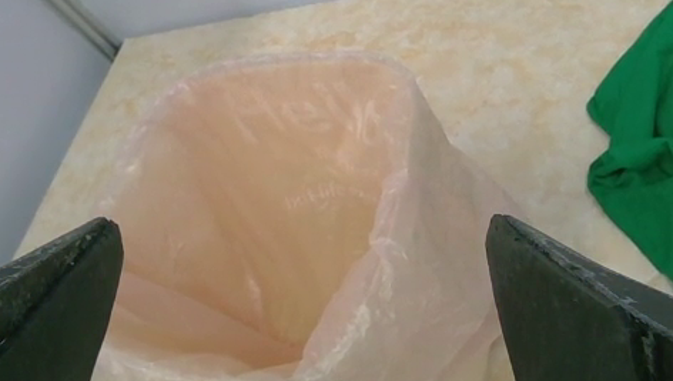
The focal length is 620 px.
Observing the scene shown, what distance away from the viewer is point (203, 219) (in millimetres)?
462

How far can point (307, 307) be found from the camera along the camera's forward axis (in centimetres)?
53.5

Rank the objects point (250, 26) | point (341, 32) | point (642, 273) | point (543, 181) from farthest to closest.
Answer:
point (250, 26) → point (341, 32) → point (543, 181) → point (642, 273)

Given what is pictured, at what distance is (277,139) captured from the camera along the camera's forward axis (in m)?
0.479

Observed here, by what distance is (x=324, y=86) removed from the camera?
41.6 centimetres

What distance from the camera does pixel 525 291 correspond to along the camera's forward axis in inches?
5.04

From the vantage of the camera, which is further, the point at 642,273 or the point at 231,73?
the point at 642,273

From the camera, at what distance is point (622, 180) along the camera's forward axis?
527 mm

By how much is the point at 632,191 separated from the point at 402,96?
0.910 ft

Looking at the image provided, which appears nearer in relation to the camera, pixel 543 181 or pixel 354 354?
pixel 354 354

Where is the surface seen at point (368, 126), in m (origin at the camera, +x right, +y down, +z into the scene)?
(0.021, -0.043, 0.413)

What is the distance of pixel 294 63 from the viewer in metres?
0.414

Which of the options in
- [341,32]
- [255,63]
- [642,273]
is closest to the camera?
[255,63]

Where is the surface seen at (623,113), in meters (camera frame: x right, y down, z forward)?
(0.258, -0.070, 0.555)

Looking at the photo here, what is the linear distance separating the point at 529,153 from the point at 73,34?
809 millimetres

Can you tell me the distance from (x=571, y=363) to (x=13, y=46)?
103.1 centimetres

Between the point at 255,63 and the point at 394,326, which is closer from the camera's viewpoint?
the point at 394,326

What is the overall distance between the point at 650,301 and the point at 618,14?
63.4 cm

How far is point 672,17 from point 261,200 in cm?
42.5

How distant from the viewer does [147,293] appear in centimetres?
40.8

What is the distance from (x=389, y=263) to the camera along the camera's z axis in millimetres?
303

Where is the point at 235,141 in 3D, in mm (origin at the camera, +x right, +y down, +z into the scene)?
(-78, -38, 474)

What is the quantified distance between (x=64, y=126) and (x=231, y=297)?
69.0cm
